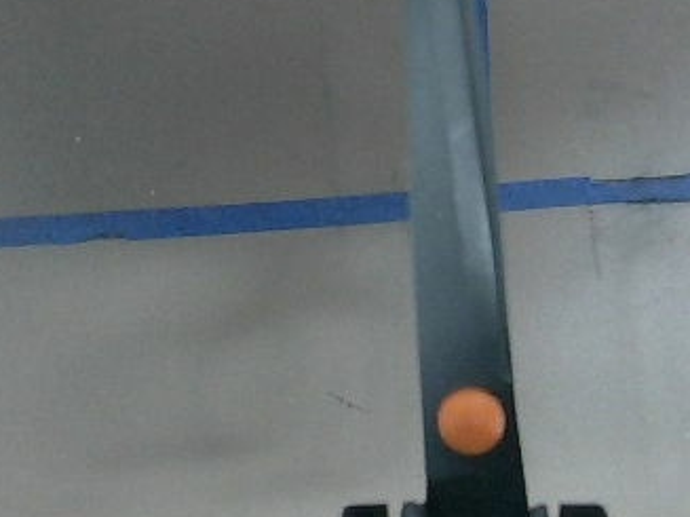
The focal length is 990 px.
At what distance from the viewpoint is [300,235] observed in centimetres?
33.9

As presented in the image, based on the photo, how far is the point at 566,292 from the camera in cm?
34.3

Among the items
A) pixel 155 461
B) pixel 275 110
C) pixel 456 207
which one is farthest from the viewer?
pixel 155 461

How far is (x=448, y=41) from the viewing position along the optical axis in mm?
147

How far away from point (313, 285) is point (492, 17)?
107mm

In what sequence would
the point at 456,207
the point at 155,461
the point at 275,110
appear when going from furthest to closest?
1. the point at 155,461
2. the point at 275,110
3. the point at 456,207

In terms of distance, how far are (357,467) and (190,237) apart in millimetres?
101

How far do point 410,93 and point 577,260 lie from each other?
0.206 meters

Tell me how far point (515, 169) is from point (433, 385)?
195 mm

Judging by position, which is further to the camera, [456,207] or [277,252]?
[277,252]

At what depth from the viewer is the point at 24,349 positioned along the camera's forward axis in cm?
34.5

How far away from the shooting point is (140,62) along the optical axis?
1.076 feet

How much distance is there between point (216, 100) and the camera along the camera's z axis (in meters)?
0.330

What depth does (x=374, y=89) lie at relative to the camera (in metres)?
0.330

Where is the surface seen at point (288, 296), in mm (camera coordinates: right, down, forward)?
(-19, 13, 342)

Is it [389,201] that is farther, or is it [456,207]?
[389,201]

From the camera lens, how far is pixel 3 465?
35.2 centimetres

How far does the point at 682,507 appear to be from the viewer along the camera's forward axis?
359 mm

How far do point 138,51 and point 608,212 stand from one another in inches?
6.52

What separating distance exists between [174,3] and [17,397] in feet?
0.474

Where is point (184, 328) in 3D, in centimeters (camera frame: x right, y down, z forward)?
(-5.5, 2.4, 34.4)

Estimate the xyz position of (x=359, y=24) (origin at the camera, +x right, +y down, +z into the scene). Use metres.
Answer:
(0.005, -0.076, 0.326)

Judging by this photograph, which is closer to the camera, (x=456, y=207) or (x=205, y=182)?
(x=456, y=207)
